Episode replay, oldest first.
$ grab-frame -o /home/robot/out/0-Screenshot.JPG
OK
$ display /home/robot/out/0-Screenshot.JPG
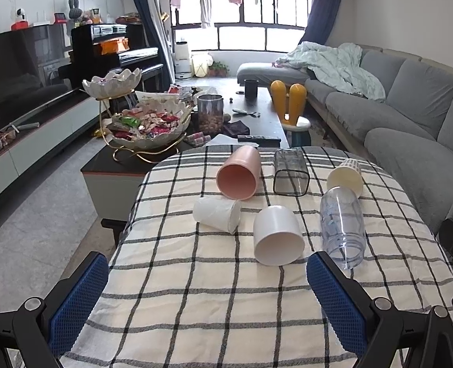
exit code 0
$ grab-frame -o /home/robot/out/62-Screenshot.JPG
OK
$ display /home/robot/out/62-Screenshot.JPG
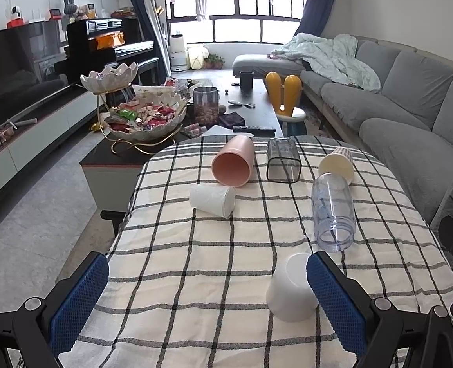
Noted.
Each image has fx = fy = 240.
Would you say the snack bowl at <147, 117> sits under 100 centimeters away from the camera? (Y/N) Y
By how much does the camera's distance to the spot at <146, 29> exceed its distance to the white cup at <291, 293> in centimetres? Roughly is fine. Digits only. 253
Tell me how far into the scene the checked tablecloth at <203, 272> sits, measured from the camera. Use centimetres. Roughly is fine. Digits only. 31
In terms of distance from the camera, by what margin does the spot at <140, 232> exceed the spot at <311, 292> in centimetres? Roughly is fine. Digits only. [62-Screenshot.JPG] 14
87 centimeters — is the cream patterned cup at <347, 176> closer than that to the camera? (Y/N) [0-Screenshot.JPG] Y
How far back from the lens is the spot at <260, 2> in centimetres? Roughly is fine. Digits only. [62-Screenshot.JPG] 347
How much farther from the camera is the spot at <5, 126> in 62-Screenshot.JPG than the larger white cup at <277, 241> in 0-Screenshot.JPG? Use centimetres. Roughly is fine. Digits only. 76
